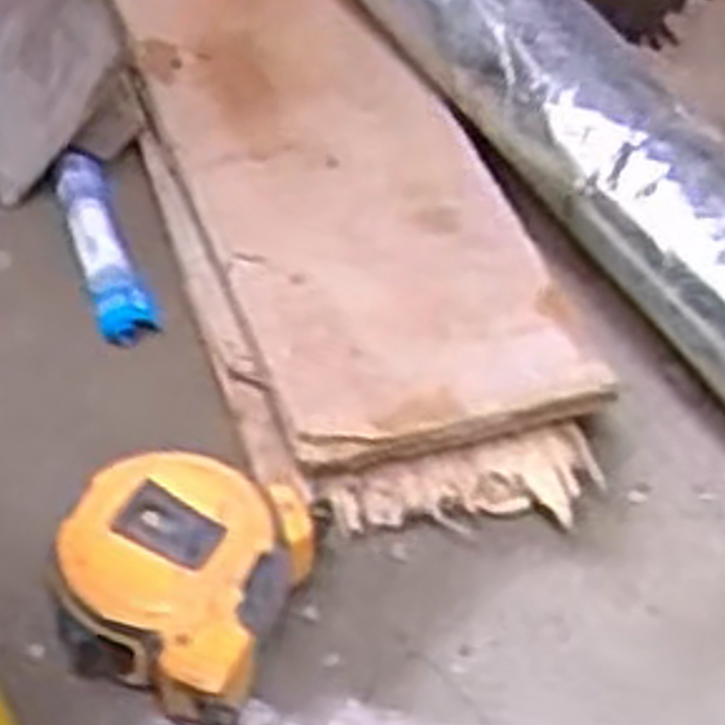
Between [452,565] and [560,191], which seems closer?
[452,565]

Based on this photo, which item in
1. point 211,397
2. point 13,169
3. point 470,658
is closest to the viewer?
point 470,658

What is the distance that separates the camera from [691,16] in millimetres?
668

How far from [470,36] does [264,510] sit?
9.12 inches

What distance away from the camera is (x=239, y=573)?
0.508 metres

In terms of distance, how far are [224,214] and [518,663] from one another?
21.0 centimetres

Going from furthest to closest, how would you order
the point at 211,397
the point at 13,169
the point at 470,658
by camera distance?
the point at 13,169
the point at 211,397
the point at 470,658

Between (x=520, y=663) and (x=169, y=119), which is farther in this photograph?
(x=169, y=119)

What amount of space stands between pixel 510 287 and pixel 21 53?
0.761 ft

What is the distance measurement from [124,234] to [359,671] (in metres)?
0.217

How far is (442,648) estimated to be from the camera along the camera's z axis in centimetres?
55.0

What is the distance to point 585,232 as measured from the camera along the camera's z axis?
0.642 meters

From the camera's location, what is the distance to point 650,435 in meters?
0.621

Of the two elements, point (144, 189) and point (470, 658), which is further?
point (144, 189)

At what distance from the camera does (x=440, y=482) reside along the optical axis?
582 mm

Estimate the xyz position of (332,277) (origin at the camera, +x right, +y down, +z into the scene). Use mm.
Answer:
(-12, -32, 619)

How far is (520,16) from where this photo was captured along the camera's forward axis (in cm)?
65.2

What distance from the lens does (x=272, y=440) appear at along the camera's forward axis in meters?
0.583

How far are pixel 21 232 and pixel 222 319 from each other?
0.111 meters

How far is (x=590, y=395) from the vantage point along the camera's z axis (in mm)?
588

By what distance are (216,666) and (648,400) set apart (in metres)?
0.219

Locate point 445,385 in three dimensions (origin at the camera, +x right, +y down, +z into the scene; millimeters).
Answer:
(29, 8, 581)

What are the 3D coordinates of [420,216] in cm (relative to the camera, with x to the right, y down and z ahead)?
(2.2, -5.7, 64.0)
